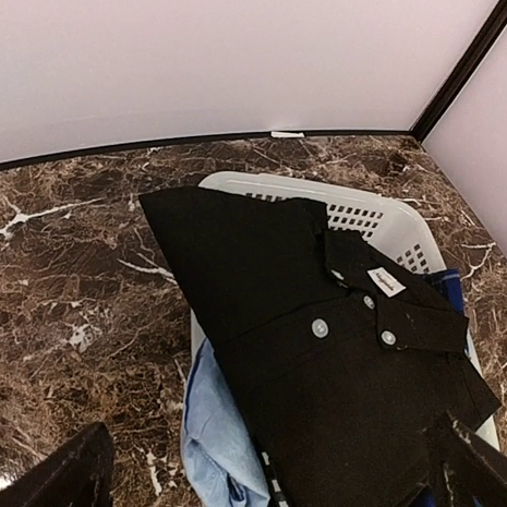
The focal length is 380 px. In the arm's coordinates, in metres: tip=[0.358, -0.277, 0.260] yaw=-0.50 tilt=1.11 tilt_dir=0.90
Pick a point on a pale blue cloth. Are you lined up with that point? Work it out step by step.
Pale blue cloth: pixel (225, 474)
Spot straight below the gripper: (205, 468)
Offset right in the picture: about 0.014 m
Offset up in the picture: about -0.003 m
Picture right, in the arm's axes = (cos(yaw), sin(yaw)) = (cos(-0.50), sin(-0.50)) = (0.878, -0.479)
Picture up, in the arm's axes = (-sin(yaw), cos(yaw)) = (0.479, 0.878)
Move = offset right * picture right + offset up * picture up = 0.014 * (0.878, -0.479) + (-0.003) * (0.479, 0.878) = (0.011, -0.009) m
New position = tip + move = (0.358, -0.277) + (0.011, -0.009) = (0.369, -0.286) m
Distance to move = sqrt(0.011^2 + (-0.009)^2) = 0.014 m
Lined up (within 0.02 m)? 0.014 < 0.02, so yes
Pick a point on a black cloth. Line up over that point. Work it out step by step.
Black cloth: pixel (339, 406)
Spot straight below the gripper: (205, 468)
Offset right in the picture: about 0.075 m
Offset up in the picture: about 0.036 m
Picture right, in the arm's axes = (cos(yaw), sin(yaw)) = (cos(-0.50), sin(-0.50)) = (0.878, -0.479)
Picture up, in the arm's axes = (-sin(yaw), cos(yaw)) = (0.479, 0.878)
Move = offset right * picture right + offset up * picture up = 0.075 * (0.878, -0.479) + 0.036 * (0.479, 0.878) = (0.083, -0.004) m
New position = tip + move = (0.358, -0.277) + (0.083, -0.004) = (0.441, -0.281) m
Distance to move = sqrt(0.083^2 + (-0.004)^2) = 0.083 m
Lined up to begin with (within 0.02 m)? 0.083 >= 0.02, so no
